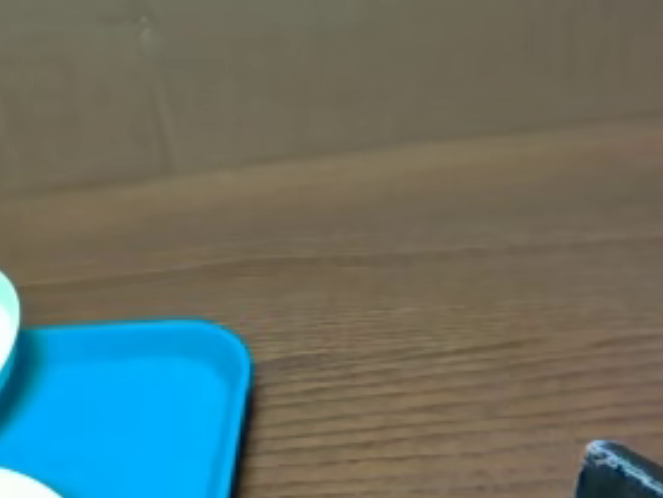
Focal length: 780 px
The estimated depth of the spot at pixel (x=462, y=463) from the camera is 34 centimeters.
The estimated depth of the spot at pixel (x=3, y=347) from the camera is 40 centimeters.
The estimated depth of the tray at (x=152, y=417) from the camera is 37 centimeters.
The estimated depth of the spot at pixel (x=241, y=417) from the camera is 35 centimeters.
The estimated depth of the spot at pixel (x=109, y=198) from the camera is 59 centimeters.
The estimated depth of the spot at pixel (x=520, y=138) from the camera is 59 centimeters.
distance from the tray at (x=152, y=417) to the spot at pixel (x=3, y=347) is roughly 10 centimeters
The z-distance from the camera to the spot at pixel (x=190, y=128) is 62 centimeters.
